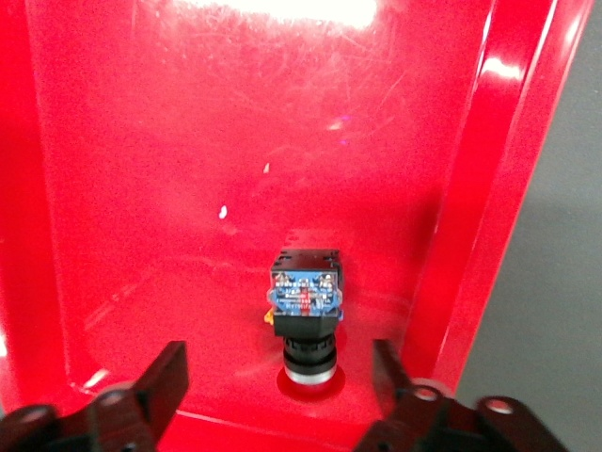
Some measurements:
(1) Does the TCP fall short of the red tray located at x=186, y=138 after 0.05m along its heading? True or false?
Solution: false
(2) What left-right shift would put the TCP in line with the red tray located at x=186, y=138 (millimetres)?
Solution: 50mm left
